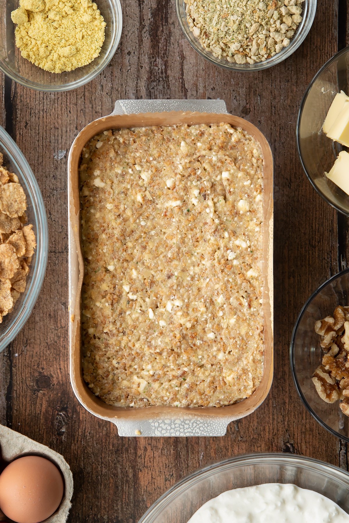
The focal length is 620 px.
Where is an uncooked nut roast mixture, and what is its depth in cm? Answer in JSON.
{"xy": [172, 266], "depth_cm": 45.1}
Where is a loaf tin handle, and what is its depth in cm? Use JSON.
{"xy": [174, 426], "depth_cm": 44.9}
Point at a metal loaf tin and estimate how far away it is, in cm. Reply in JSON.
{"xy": [76, 275], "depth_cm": 44.2}
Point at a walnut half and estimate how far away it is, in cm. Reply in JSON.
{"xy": [326, 385], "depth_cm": 45.1}
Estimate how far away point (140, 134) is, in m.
0.456
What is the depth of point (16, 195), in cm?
44.8
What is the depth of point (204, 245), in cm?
45.0
